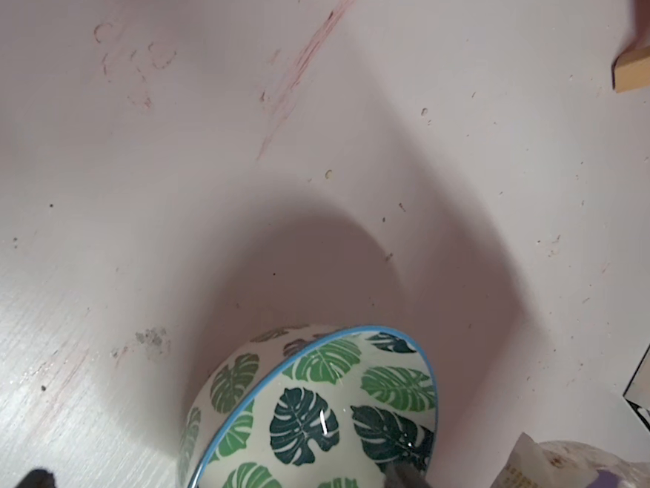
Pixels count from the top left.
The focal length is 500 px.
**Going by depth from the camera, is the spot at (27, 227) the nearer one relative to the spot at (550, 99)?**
yes

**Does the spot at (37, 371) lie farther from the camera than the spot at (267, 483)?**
no

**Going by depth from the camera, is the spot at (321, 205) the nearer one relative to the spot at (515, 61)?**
yes

